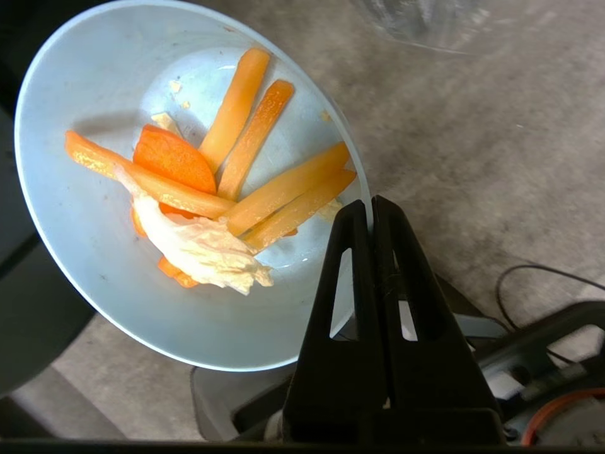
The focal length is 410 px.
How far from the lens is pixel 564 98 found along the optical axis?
626mm

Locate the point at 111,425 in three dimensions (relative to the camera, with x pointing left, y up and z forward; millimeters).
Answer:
(491, -514, 1083)

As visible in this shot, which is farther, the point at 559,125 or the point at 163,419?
the point at 163,419

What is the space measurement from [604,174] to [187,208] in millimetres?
763

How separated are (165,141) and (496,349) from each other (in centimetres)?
24.1

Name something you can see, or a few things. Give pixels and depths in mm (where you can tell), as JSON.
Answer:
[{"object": "dish", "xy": [107, 265]}, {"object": "scraps", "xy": [215, 183], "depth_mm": 149}]

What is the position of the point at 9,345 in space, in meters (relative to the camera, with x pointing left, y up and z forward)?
(0.296, -0.121, 0.433)

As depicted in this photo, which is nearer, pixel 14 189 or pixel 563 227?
pixel 14 189

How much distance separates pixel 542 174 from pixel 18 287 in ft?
2.469

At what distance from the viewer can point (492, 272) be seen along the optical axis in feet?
2.459

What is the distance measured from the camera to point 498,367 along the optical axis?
257 millimetres

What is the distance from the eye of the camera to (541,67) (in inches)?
24.36

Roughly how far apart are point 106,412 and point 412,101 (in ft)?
3.430

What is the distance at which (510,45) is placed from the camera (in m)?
0.618

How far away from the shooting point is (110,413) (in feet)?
3.504

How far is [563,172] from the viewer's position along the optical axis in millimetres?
664

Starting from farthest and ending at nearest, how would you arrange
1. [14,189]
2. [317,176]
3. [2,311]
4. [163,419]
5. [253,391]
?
[163,419], [253,391], [2,311], [14,189], [317,176]

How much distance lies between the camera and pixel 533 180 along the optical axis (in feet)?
2.226
